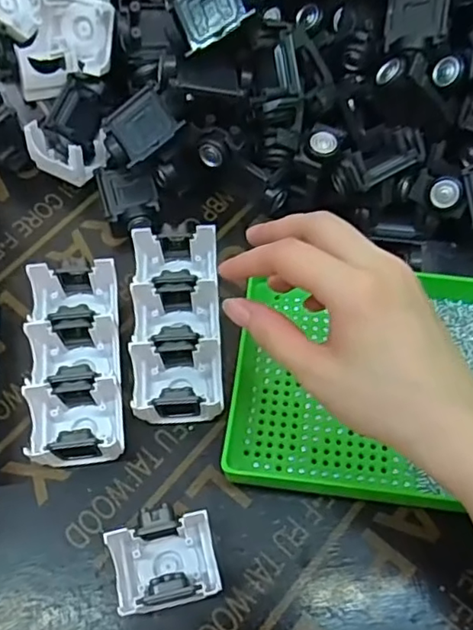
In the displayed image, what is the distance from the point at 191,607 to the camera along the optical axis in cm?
32.9

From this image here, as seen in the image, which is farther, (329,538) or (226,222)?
(226,222)

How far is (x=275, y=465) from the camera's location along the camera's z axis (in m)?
0.359

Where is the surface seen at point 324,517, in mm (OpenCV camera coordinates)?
(54, 125, 354)

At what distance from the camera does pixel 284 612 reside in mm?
329

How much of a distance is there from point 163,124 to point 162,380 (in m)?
0.181

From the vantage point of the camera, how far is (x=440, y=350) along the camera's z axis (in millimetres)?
257

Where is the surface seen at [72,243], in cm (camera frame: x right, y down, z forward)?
(-12.4, -5.3, 44.7)

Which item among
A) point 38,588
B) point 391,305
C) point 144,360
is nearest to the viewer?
point 391,305

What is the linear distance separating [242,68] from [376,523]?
0.310 m

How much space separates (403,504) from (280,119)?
26.5cm

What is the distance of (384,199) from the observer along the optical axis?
416 mm

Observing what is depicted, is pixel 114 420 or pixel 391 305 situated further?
pixel 114 420

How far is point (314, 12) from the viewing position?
1.393 ft

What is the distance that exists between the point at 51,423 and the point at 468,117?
34.2cm

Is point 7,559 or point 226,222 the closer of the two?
point 7,559

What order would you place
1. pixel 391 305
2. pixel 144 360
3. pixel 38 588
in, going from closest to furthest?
1. pixel 391 305
2. pixel 38 588
3. pixel 144 360

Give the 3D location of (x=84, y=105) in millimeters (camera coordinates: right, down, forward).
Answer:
(-113, -155, 451)

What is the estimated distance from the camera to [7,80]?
1.486 ft

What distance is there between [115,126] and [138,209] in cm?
6.0

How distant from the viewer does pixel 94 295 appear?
414 mm

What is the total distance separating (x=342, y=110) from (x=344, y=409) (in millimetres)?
261

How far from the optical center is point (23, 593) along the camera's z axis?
0.332 metres
